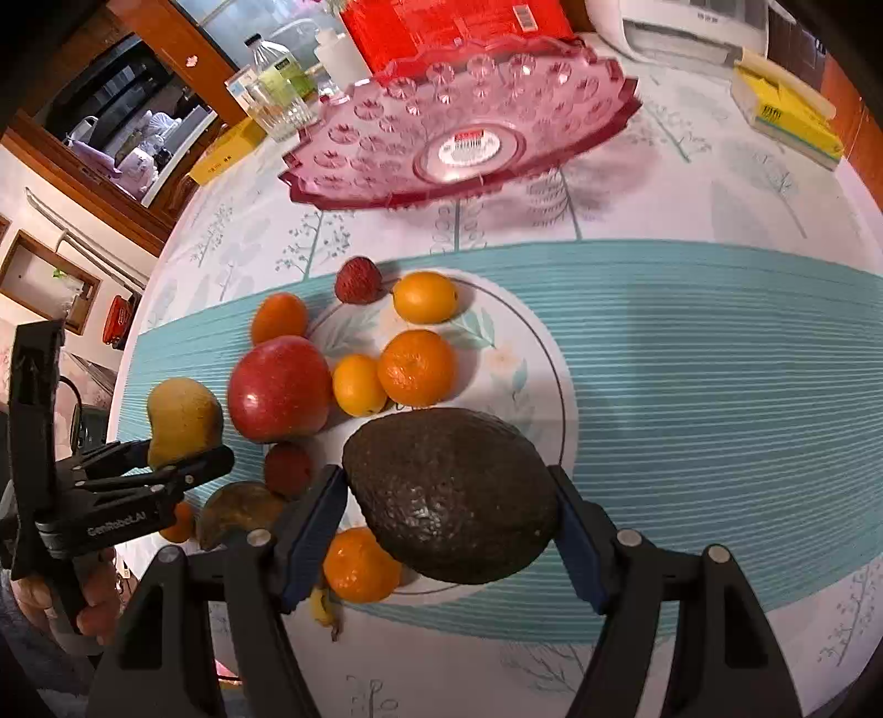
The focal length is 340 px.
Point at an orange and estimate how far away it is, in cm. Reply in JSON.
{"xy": [418, 365], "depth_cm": 16.0}
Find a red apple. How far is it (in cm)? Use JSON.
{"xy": [280, 395], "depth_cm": 15.9}
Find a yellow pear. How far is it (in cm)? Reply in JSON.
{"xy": [185, 415], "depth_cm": 15.6}
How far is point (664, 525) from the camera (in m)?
0.13
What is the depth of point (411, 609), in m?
0.15
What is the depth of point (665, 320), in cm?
15.5
